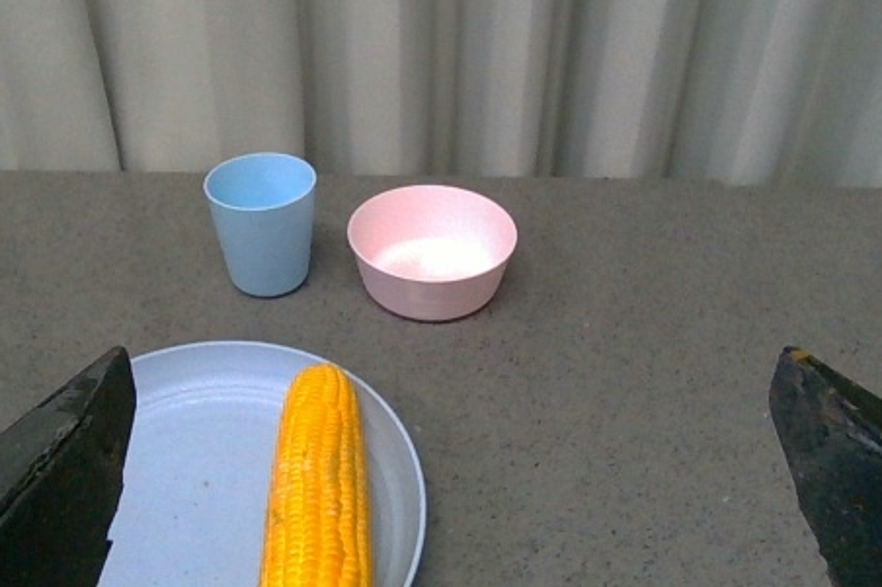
- distance left right from fingers to the plate located at [180, 582]? Roughly is fine.
- left 4 in
- Looking at this frame, how far are the fingertips from the corn? Roughly is fine.
- 10 in
- how about the plate located at [180, 582], up or down from the gripper's centerline in the gripper cam?
- down
- Would the plate located at [180, 582] remain out ahead of the end effector after it moves 11 in forward?
- nope
